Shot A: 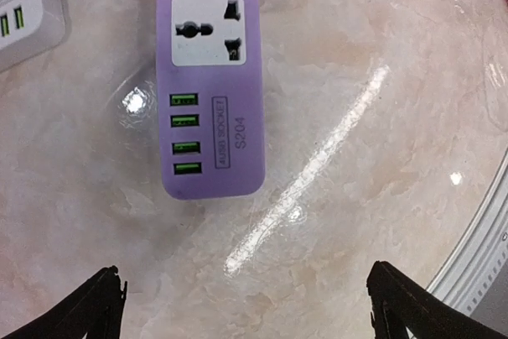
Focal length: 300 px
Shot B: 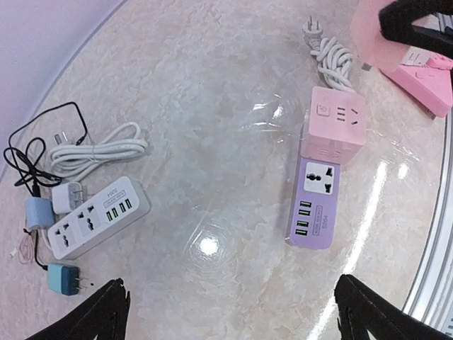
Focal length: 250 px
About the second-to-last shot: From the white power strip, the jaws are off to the right as seen in the photo.
